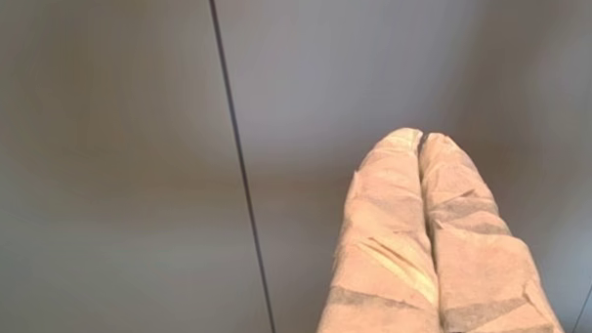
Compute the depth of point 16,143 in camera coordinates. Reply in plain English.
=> From the lens, point 16,143 is about 0.639 meters away.
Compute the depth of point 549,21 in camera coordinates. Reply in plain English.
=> From the lens, point 549,21 is about 0.570 meters away.
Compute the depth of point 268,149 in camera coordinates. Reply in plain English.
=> From the lens, point 268,149 is about 0.664 meters away.
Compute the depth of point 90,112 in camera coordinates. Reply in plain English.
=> From the lens, point 90,112 is about 0.621 meters away.
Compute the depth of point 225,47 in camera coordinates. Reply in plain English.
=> From the lens, point 225,47 is about 0.579 meters away.
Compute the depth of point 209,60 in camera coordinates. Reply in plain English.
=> From the lens, point 209,60 is about 0.588 meters away.
